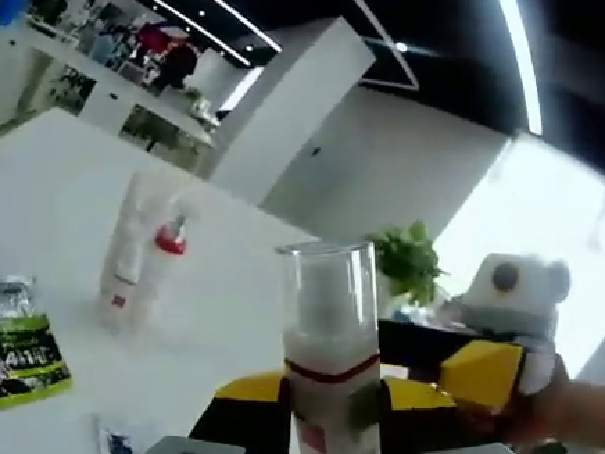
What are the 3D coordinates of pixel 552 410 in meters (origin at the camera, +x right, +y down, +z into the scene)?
(0.184, 0.138, 0.126)

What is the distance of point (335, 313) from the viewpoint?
83 millimetres

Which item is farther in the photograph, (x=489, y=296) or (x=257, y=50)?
(x=257, y=50)

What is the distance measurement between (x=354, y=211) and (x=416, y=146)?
3.170 feet

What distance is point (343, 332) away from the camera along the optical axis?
0.272 feet

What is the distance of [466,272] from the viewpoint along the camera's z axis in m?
2.128

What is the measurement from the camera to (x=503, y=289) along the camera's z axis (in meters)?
0.170

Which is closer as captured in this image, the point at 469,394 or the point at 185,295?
the point at 469,394

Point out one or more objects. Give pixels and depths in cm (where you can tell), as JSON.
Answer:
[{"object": "white table", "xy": [33, 214]}, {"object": "pump bottle", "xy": [332, 374], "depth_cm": 8.3}, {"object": "green packet", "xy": [11, 342]}]

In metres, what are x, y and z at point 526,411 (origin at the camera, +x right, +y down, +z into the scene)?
(0.162, 0.137, 0.137)

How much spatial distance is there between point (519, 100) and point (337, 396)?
3009 mm

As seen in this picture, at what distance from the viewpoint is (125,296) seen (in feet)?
0.915

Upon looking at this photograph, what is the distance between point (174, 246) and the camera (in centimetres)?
31.8

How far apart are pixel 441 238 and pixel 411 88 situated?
184.1 cm

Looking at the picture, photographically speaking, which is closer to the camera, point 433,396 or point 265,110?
point 433,396

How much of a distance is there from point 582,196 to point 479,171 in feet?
3.360

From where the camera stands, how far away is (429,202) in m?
2.554

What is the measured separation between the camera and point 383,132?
3.158 meters
